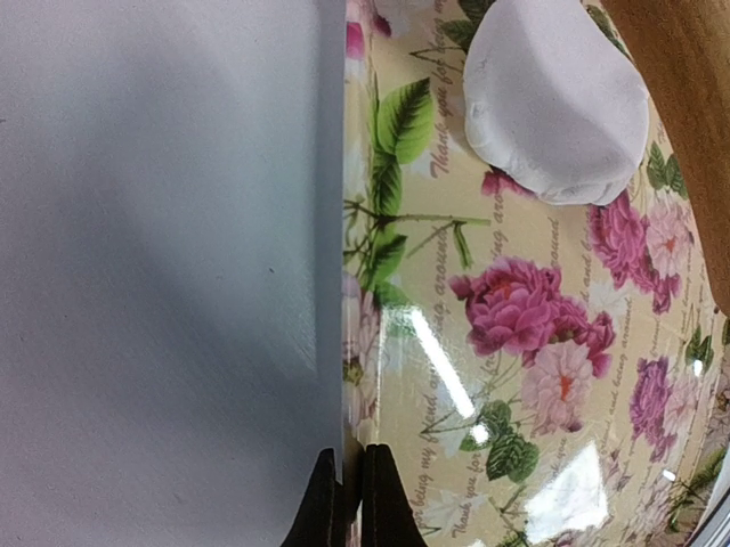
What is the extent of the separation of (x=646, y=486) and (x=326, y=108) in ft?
0.69

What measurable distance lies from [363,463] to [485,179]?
0.266 ft

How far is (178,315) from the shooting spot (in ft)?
0.30

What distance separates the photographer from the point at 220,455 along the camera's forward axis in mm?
94

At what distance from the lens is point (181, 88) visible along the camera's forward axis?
0.286ft

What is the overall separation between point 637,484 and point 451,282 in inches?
5.68

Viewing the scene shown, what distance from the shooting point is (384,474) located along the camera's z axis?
0.251 feet

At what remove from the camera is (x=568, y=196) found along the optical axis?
0.10 metres

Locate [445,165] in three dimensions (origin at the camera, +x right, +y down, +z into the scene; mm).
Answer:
(24, -27, 100)

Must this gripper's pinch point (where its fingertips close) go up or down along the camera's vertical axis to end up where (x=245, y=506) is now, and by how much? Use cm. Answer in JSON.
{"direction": "down", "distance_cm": 1.9}

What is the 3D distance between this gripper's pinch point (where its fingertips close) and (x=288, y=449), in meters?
0.02

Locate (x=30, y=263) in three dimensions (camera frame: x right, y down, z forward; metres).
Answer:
(-0.090, -0.001, 0.081)

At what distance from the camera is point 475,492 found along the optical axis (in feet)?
0.35

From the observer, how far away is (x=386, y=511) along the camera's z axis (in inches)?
2.52

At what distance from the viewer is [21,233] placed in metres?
0.08

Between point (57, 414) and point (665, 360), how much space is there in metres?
0.22

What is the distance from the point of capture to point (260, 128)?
0.301 ft

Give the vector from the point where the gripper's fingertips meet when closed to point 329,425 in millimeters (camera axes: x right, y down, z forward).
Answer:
(-7, -9, 6)

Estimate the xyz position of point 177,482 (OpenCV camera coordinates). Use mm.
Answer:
(-51, 62, 92)

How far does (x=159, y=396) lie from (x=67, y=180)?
0.207 ft

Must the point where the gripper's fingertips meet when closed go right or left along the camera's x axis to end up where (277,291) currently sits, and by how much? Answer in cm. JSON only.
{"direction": "left", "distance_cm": 2.0}

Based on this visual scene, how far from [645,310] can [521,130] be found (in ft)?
0.27
